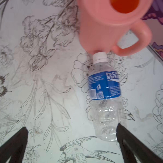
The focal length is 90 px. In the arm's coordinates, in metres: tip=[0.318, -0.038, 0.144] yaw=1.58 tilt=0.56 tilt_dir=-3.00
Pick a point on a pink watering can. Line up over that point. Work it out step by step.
Pink watering can: at (106, 25)
Spot straight below the gripper: (77, 107)
Offset right in the picture ≈ 0.042 m
Offset up in the picture ≈ 0.122 m
Picture right, in the arm's axes = (cos(yaw), sin(yaw)) = (cos(1.58), sin(1.58)) = (-0.009, 1.000)
Picture up, in the arm's axes = (-sin(yaw), cos(yaw)) = (-1.000, -0.009)
Move = offset right × picture right + offset up × picture up = 0.042 × (-0.009, 1.000) + 0.122 × (-1.000, -0.009) = (-0.122, 0.041) m
New position = tip + move = (0.318, -0.038) + (-0.122, 0.041) = (0.196, 0.003) m
Distance to move = √((-0.122)² + 0.041²) = 0.129 m
Lined up before the move (within 0.02 m)? 0.129 ≥ 0.02, so no
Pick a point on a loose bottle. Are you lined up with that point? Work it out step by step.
Loose bottle: at (105, 90)
Spot straight below the gripper: (77, 107)
Offset right in the picture ≈ 0.054 m
Offset up in the picture ≈ 0.041 m
Picture right, in the arm's axes = (cos(yaw), sin(yaw)) = (cos(1.58), sin(1.58)) = (-0.009, 1.000)
Picture up, in the arm's axes = (-sin(yaw), cos(yaw)) = (-1.000, -0.009)
Move = offset right × picture right + offset up × picture up = 0.054 × (-0.009, 1.000) + 0.041 × (-1.000, -0.009) = (-0.041, 0.054) m
New position = tip + move = (0.318, -0.038) + (-0.041, 0.054) = (0.277, 0.016) m
Distance to move = √((-0.041)² + 0.054²) = 0.068 m
Lined up (within 0.02 m)? 0.068 ≥ 0.02, so no
